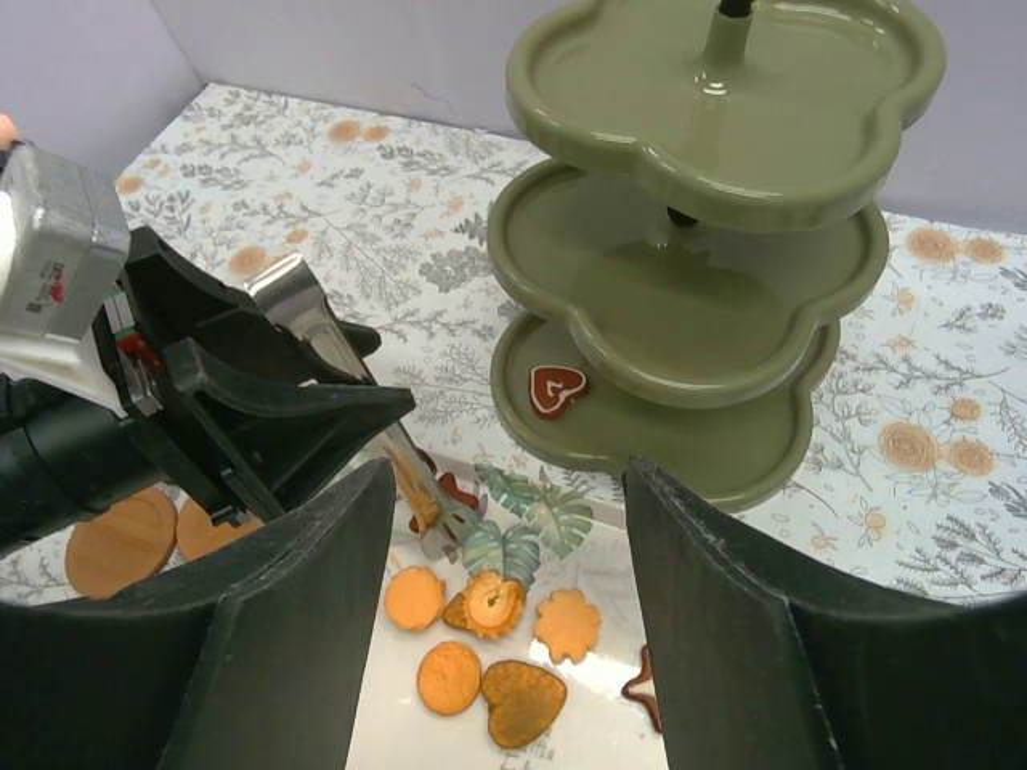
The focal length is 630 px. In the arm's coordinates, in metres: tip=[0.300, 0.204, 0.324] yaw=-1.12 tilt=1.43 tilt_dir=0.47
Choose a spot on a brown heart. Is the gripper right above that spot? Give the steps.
Brown heart: at (525, 697)
Spot straight below the gripper: (577, 668)
Gap right in the image ≈ -0.032 m
Gap up in the image ≈ -0.017 m
Image right, in the arm's axes = (cos(yaw), sin(yaw)) = (cos(-1.12), sin(-1.12)) = (0.436, -0.900)
Image up, in the arm's axes = (-sin(yaw), cos(yaw)) = (0.900, 0.436)
Move = gap right × image right + gap up × image up = -0.032 × (0.436, -0.900) + (-0.017) × (0.900, 0.436) = (-0.029, 0.021) m
Goal = tip + move = (0.300, 0.204) + (-0.029, 0.021) = (0.271, 0.225) m
Length of the move = √((-0.029)² + 0.021²) = 0.036 m
Lined up (within 0.02 m)? 0.036 ≥ 0.02, so no
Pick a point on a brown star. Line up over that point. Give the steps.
Brown star: at (639, 690)
Spot straight below the gripper: (577, 668)
Gap right in the image ≈ 0.037 m
Gap up in the image ≈ -0.012 m
Image right, in the arm's axes = (cos(yaw), sin(yaw)) = (cos(-1.12), sin(-1.12)) = (0.436, -0.900)
Image up, in the arm's axes = (-sin(yaw), cos(yaw)) = (0.900, 0.436)
Move = gap right × image right + gap up × image up = 0.037 × (0.436, -0.900) + (-0.012) × (0.900, 0.436) = (0.005, -0.039) m
Goal = tip + move = (0.300, 0.204) + (0.005, -0.039) = (0.305, 0.165) m
Length of the move = √(0.005² + (-0.039)²) = 0.039 m
Already lined up (within 0.02 m)? 0.039 ≥ 0.02, so no
